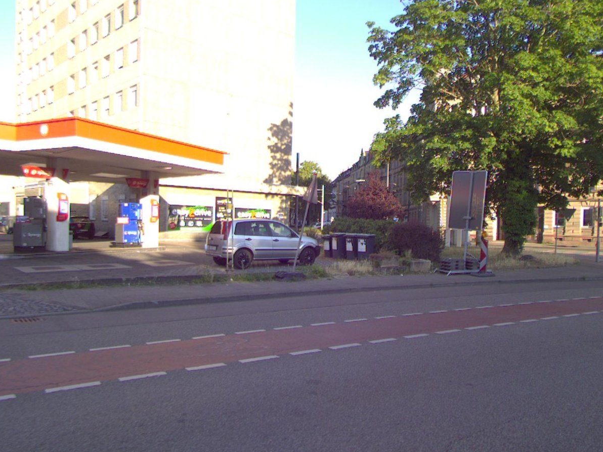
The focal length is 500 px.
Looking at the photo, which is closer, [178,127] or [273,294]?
[273,294]

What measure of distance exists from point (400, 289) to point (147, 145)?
35.8 ft

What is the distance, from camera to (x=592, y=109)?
67.4ft

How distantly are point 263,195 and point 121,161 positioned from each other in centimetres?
1803

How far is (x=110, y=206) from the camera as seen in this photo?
3443 centimetres

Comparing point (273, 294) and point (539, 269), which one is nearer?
point (273, 294)

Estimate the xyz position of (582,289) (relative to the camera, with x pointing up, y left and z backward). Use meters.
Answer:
(-1.71, -7.84, -14.10)

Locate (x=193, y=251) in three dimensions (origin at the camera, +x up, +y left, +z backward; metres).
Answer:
(-1.10, 4.93, -22.88)

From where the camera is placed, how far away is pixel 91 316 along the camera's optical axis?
8.86 meters

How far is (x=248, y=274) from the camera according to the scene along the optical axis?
13.7 metres

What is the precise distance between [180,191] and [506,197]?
1984 centimetres

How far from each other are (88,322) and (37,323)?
816 millimetres

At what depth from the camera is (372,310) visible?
9791 millimetres

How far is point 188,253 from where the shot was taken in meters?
21.3

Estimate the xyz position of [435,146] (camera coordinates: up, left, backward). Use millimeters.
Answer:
(3738, -6572, -24786)

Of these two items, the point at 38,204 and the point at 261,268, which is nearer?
the point at 261,268

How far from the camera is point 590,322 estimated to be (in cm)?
863

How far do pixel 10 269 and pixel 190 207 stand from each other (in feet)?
62.9

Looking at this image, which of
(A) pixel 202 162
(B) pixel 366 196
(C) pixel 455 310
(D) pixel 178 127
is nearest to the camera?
(C) pixel 455 310

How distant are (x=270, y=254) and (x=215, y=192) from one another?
19.5 m

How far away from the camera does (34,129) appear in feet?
55.1

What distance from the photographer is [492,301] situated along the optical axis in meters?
11.2

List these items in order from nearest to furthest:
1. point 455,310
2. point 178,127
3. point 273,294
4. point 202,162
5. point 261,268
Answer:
point 455,310
point 273,294
point 261,268
point 202,162
point 178,127
